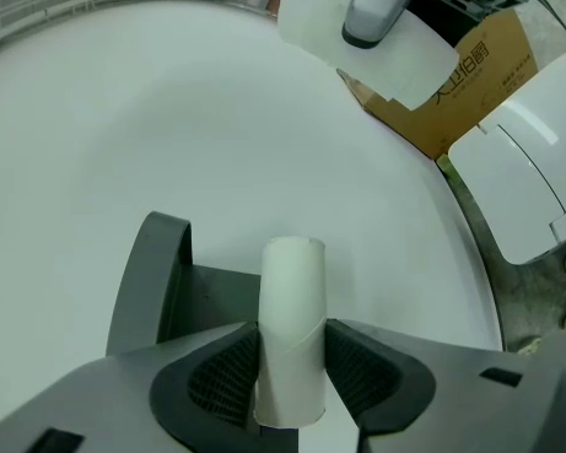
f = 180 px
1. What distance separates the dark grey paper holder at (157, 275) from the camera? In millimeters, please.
Approx. 67 millimeters
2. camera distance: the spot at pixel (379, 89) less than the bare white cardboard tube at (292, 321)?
No
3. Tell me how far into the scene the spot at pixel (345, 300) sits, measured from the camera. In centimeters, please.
Approx. 21.2 centimeters
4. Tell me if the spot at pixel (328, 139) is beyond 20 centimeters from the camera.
Yes
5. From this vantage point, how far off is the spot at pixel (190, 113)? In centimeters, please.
Approx. 25.4 centimeters
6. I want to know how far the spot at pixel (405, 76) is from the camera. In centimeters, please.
Approx. 10.6 centimeters
